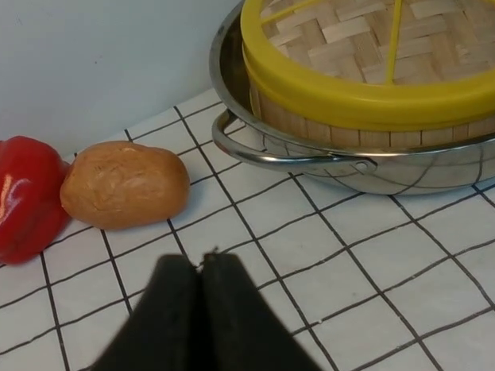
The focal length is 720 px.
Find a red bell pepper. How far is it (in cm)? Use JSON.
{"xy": [11, 214], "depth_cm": 50.4}
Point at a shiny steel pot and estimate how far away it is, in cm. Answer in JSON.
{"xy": [382, 171], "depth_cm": 44.7}
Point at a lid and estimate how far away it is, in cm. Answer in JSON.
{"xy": [382, 52], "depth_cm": 45.9}
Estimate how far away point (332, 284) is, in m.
0.439
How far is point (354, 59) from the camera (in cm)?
46.1
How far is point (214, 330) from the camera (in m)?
0.091
